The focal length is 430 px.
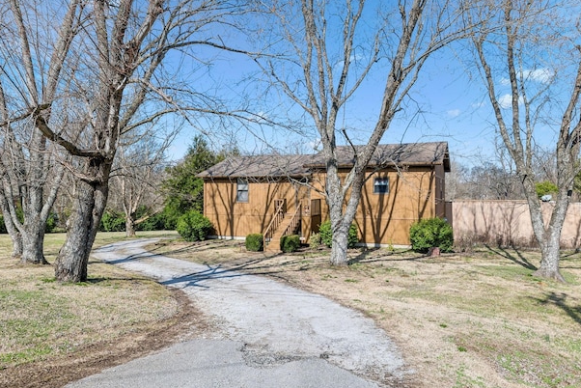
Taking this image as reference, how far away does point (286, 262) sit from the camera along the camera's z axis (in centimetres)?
1396

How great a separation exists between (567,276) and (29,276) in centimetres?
1391

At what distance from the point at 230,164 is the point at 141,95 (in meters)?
14.5

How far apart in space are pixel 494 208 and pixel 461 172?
3975cm

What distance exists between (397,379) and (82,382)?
3.05m

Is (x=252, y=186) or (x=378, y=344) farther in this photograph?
(x=252, y=186)

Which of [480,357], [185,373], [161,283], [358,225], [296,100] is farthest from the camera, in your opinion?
[358,225]

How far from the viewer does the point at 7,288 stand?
7907mm

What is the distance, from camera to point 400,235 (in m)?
18.1

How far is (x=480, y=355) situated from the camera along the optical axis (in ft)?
17.1

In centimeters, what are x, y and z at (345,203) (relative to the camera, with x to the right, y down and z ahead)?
(237, 40, 1858)

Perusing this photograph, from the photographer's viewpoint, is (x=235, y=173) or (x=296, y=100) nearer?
(x=296, y=100)

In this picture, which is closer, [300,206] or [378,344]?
[378,344]

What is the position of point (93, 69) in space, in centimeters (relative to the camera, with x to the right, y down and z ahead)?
(-306, -194, 660)

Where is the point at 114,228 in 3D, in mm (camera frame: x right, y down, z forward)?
(-13302, 2588, 32095)

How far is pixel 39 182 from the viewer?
11462 mm

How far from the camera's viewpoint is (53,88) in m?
7.44

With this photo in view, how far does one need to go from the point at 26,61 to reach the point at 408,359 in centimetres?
762

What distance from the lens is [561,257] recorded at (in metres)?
16.4

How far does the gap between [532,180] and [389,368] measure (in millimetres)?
9713

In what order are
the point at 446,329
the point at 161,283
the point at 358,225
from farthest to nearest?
the point at 358,225, the point at 161,283, the point at 446,329

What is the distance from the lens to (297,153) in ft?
48.2

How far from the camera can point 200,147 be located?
2826 centimetres
